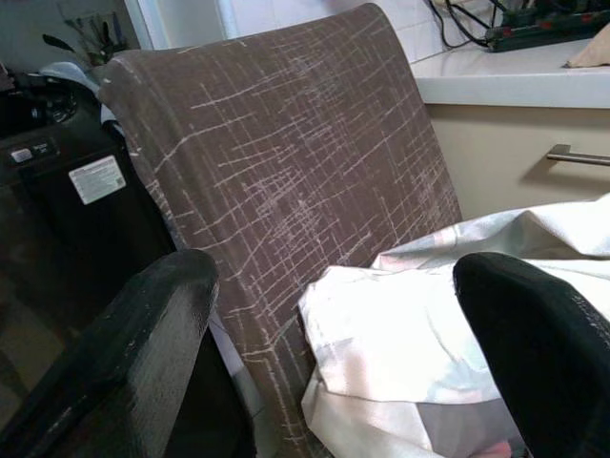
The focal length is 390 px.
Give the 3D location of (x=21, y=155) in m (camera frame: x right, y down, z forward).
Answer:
(-0.351, -0.093, 0.467)

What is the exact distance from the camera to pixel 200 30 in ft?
1.428

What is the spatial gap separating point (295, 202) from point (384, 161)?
141 millimetres

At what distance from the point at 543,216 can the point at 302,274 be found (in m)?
0.225

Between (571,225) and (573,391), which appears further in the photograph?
(571,225)

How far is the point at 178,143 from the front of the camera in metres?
0.305

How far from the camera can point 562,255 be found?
0.354 m

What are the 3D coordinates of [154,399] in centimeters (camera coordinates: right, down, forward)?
(-2.7, 3.0, 6.8)

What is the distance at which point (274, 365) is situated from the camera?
35.2 centimetres

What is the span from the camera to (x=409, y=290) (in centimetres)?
34.2

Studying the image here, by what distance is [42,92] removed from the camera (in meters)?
0.626

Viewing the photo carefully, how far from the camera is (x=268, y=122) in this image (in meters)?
0.365

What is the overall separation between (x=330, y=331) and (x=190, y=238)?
14.0 centimetres

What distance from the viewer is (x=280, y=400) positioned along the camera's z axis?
0.363 m

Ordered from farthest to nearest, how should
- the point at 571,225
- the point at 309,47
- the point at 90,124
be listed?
1. the point at 90,124
2. the point at 309,47
3. the point at 571,225

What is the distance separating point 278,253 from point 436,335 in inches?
6.10

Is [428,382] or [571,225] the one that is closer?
[428,382]

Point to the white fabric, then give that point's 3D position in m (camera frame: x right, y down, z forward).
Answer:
(400, 344), at (0.075, 0.093, 0.312)
